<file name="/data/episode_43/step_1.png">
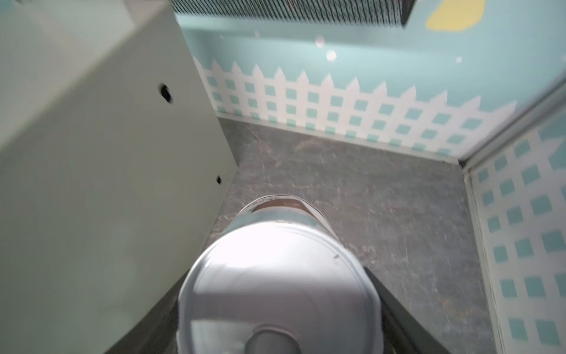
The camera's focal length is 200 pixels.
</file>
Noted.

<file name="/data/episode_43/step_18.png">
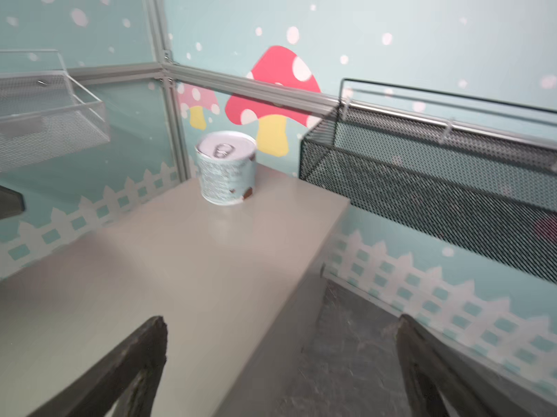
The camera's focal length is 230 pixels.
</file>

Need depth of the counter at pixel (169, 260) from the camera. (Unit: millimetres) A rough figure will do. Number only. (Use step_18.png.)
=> 230
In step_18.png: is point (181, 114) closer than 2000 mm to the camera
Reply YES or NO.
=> YES.
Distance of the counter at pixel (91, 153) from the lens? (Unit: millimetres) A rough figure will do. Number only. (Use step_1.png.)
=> 185
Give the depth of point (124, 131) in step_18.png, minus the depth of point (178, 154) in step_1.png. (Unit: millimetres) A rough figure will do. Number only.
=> 347
